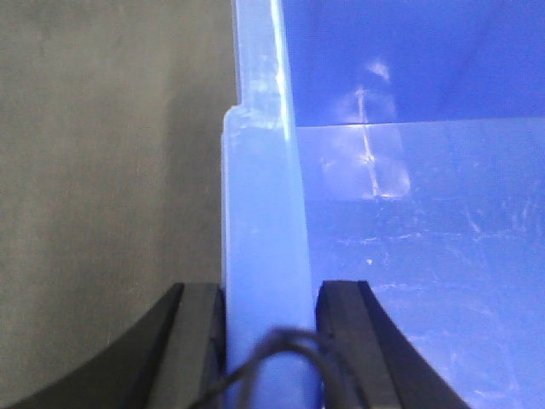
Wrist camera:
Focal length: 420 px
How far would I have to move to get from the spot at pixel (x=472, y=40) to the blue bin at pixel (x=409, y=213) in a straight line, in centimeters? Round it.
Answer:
12
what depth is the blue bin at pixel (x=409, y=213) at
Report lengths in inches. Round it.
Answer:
12
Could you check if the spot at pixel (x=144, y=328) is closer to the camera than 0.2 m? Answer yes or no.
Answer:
Yes
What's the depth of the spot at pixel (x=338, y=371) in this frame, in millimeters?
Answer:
82
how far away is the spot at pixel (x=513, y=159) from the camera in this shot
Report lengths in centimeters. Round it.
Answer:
32
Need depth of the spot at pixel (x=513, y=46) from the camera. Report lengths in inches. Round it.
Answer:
10
